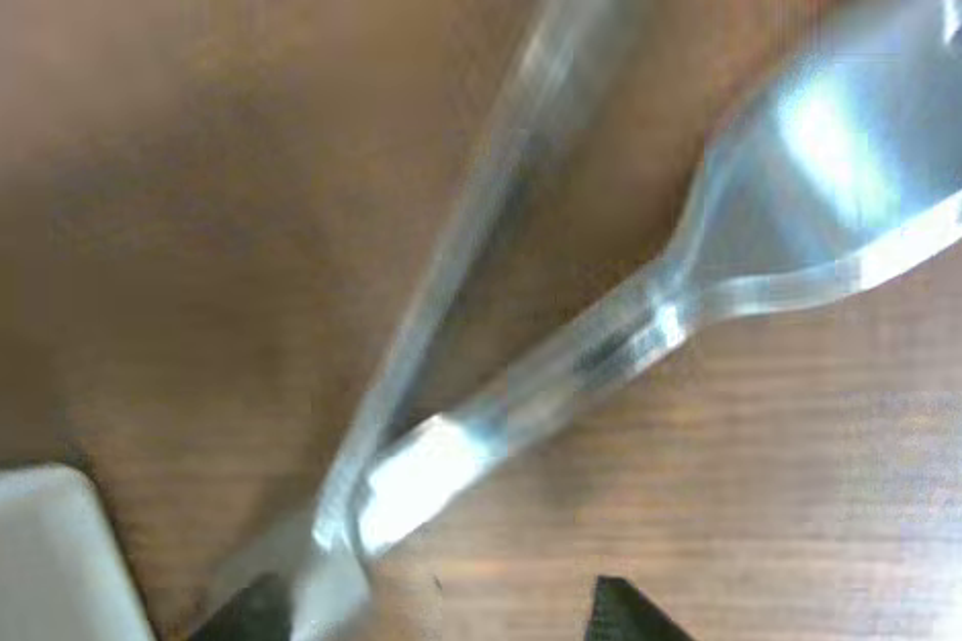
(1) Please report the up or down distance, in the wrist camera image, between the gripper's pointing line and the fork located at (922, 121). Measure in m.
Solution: 0.065 metres up
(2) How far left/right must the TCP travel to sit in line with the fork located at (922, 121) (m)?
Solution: 0.058 metres right
